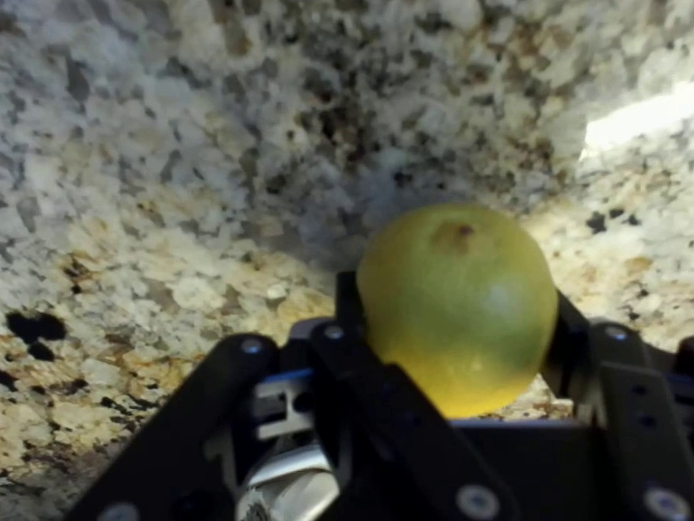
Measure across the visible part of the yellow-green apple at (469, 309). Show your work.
Actual size ≈ 5.5 cm
Edge pixels: (381, 230), (539, 372)
Size in the image = √((539 - 381)² + (372 - 230)²) = 212 px
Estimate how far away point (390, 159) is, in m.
0.156
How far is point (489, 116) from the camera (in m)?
0.147
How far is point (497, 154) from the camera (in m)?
0.153
